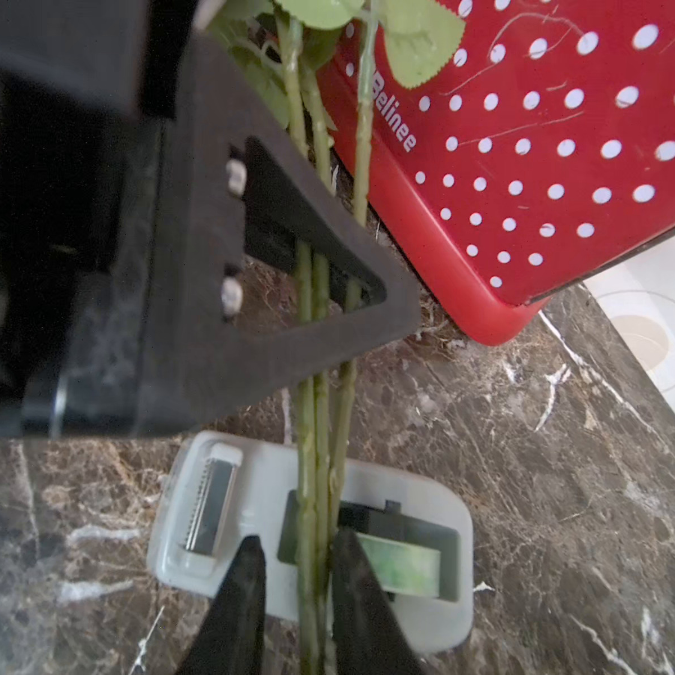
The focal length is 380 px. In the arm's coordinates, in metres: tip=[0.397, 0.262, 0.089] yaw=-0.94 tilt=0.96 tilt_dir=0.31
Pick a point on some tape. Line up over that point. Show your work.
Tape: pixel (432, 502)
Spot straight below the gripper: (299, 551)
Error right in the picture: about 0.067 m
Error up in the picture: about 0.013 m
Picture right, in the arm's axes = (cos(yaw), sin(yaw)) = (cos(-0.94), sin(-0.94)) = (0.590, -0.808)
Picture up, in the arm's axes = (-sin(yaw), cos(yaw)) = (0.808, 0.590)
Move = error right * picture right + error up * picture up = 0.067 * (0.590, -0.808) + 0.013 * (0.808, 0.590) = (0.050, -0.046) m
Goal = tip + move = (0.397, 0.262) + (0.050, -0.046) = (0.447, 0.216) m
Length of the move = sqrt(0.050^2 + (-0.046)^2) = 0.068 m
Lined up before the move (within 0.02 m)? 0.068 >= 0.02, so no
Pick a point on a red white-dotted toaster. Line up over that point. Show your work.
Red white-dotted toaster: pixel (578, 147)
Spot straight below the gripper: (299, 551)
Error right in the picture: about 0.108 m
Error up in the picture: about 0.140 m
Picture right, in the arm's axes = (cos(yaw), sin(yaw)) = (cos(-0.94), sin(-0.94)) = (0.590, -0.808)
Picture up, in the arm's axes = (-sin(yaw), cos(yaw)) = (0.808, 0.590)
Move = error right * picture right + error up * picture up = 0.108 * (0.590, -0.808) + 0.140 * (0.808, 0.590) = (0.177, -0.005) m
Goal = tip + move = (0.397, 0.262) + (0.177, -0.005) = (0.574, 0.257) m
Length of the move = sqrt(0.177^2 + (-0.005)^2) = 0.177 m
Lined up before the move (within 0.02 m)? 0.177 >= 0.02, so no
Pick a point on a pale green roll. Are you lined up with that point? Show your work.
Pale green roll: pixel (402, 564)
Spot straight below the gripper: (299, 551)
Error right in the picture: about 0.043 m
Error up in the picture: about -0.005 m
Picture right, in the arm's axes = (cos(yaw), sin(yaw)) = (cos(-0.94), sin(-0.94)) = (0.590, -0.808)
Picture up, in the arm's axes = (-sin(yaw), cos(yaw)) = (0.808, 0.590)
Move = error right * picture right + error up * picture up = 0.043 * (0.590, -0.808) + (-0.005) * (0.808, 0.590) = (0.021, -0.038) m
Goal = tip + move = (0.397, 0.262) + (0.021, -0.038) = (0.418, 0.224) m
Length of the move = sqrt(0.021^2 + (-0.038)^2) = 0.043 m
Lined up (within 0.02 m)? 0.043 >= 0.02, so no
